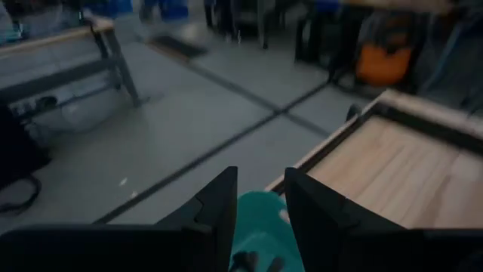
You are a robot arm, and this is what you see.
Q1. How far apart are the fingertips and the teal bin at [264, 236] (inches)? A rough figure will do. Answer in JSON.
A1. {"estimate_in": 17}

